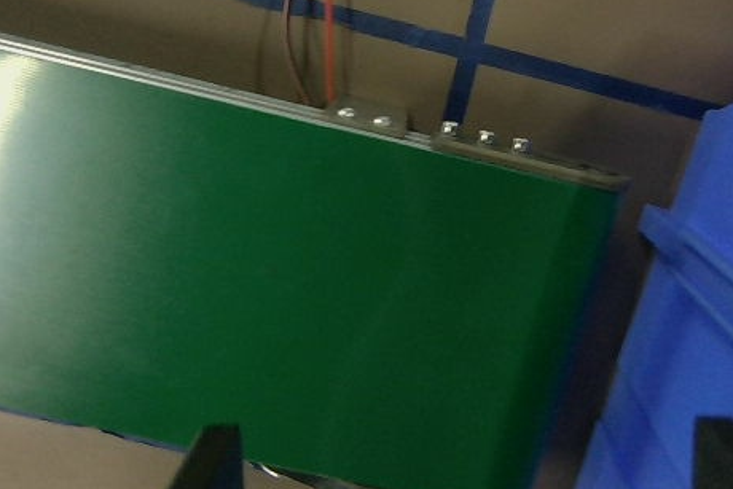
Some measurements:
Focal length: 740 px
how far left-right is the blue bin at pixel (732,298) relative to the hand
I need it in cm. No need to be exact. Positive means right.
10
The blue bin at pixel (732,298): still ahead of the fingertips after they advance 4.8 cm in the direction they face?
yes
